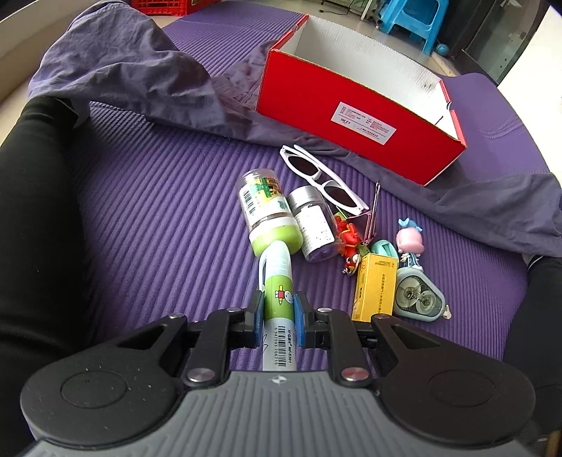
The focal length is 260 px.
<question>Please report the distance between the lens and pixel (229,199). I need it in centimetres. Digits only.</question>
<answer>26.8</answer>
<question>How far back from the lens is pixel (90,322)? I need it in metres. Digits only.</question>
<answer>0.177</answer>
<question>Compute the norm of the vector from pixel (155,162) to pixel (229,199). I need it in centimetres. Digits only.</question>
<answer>10.1</answer>
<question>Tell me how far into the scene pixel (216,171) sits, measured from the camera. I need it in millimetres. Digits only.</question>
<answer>281</answer>
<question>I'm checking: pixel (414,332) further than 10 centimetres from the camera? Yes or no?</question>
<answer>no</answer>
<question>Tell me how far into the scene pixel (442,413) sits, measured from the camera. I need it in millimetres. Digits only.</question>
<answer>38</answer>
